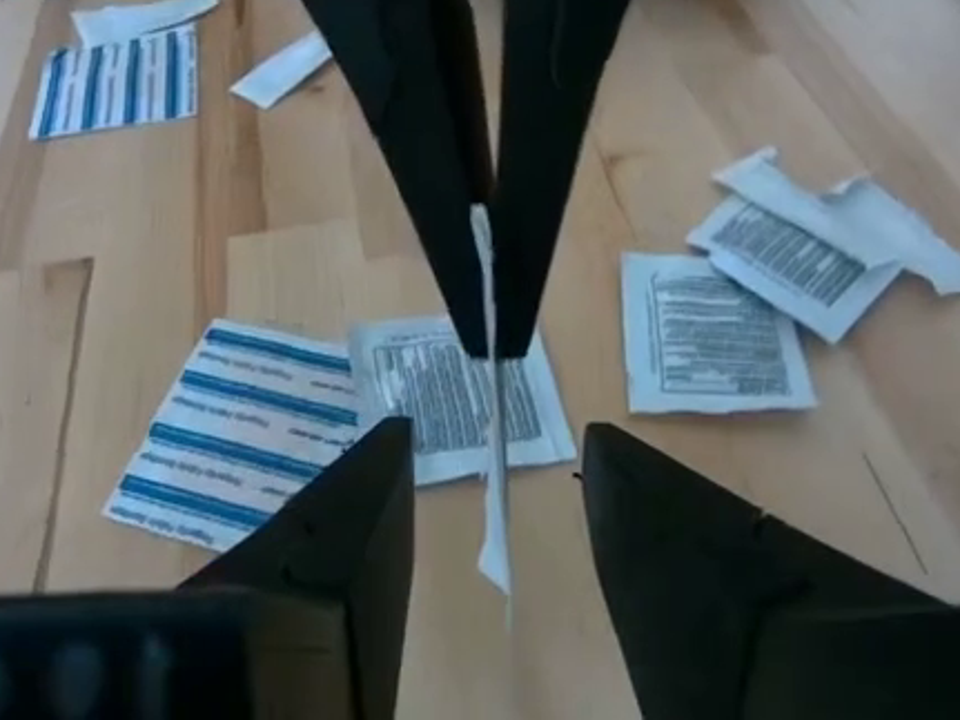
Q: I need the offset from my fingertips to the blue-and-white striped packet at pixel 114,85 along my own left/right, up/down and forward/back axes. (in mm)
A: Left 141 millimetres, up 47 millimetres, forward 205 millimetres
